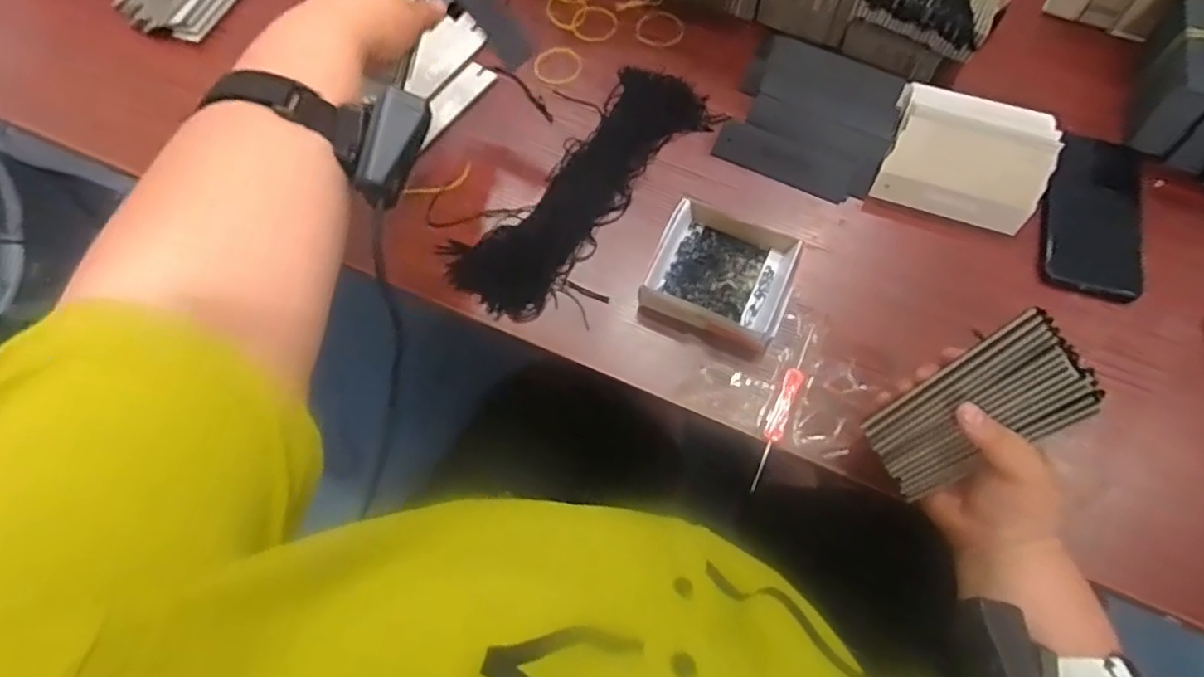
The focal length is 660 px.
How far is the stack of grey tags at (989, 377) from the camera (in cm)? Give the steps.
Endpoints: (888, 475), (1076, 352)
Real size ~ 14.6 cm
Size in pixels = sqrt((1076 - 888)**2 + (475 - 352)**2) = 225 px
Depth = focal length * real size / size in pixels = 660 * 14.6 / 225 = 42.8 cm
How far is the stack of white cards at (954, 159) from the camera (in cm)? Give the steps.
Endpoints: (896, 102), (1062, 148)
Real size ~ 15.8 cm
Size in pixels = sqrt((1062 - 896)**2 + (148 - 102)**2) = 172 px
Depth = focal length * real size / size in pixels = 660 * 15.8 / 172 = 60.6 cm
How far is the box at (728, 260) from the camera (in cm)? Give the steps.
Endpoints: (657, 247), (788, 302)
Real size ~ 12.0 cm
Size in pixels = sqrt((788 - 657)**2 + (302 - 247)**2) = 142 px
Depth = focal length * real size / size in pixels = 660 * 12.0 / 142 = 55.8 cm
